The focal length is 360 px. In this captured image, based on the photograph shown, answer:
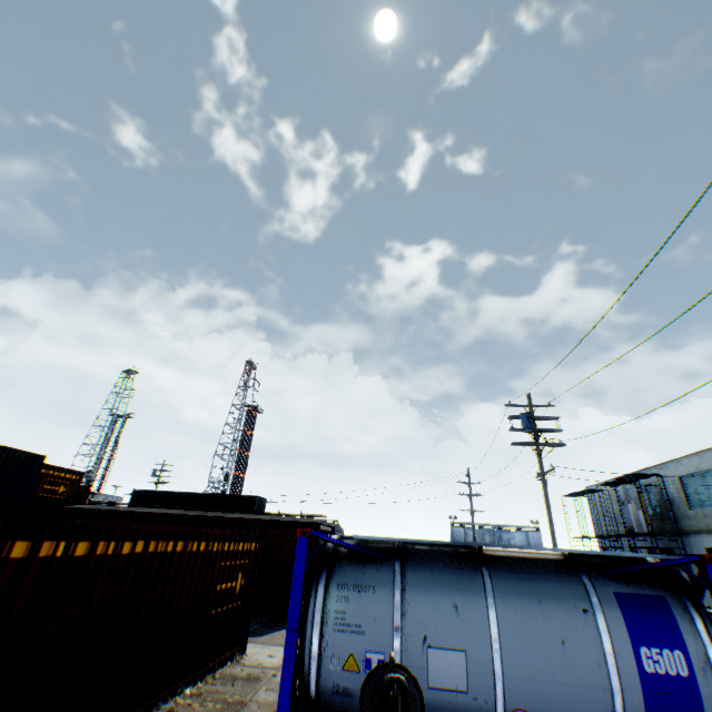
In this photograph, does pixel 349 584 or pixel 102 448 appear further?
pixel 102 448

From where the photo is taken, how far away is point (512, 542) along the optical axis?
4709 centimetres

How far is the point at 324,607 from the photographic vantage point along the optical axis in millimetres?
6027

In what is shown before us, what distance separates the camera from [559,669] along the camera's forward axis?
5312mm

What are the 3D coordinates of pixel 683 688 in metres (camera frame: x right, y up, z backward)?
(4.66, -4.73, -5.07)

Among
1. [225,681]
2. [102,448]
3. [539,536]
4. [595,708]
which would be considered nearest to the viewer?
[595,708]

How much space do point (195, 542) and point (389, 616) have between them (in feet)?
14.0

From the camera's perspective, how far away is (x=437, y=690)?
5414 millimetres

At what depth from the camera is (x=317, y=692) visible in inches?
222

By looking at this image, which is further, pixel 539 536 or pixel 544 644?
pixel 539 536

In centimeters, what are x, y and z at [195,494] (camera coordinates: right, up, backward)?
(-1479, -1274, -3275)

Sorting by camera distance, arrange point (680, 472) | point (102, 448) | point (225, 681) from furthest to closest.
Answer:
1. point (102, 448)
2. point (680, 472)
3. point (225, 681)

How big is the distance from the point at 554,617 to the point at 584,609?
0.51 m

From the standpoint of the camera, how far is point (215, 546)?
8.27 metres

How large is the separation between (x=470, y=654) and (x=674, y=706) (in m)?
2.79

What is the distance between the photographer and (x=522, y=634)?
18.2ft

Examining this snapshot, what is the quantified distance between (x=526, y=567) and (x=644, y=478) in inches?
1187

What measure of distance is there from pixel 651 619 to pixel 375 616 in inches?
168

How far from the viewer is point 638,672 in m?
5.20

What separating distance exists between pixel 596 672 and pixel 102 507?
20.4m

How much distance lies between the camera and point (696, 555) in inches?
228

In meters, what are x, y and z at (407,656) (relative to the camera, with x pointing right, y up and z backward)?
(0.81, -4.73, -5.59)

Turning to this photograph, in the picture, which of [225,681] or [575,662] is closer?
[575,662]
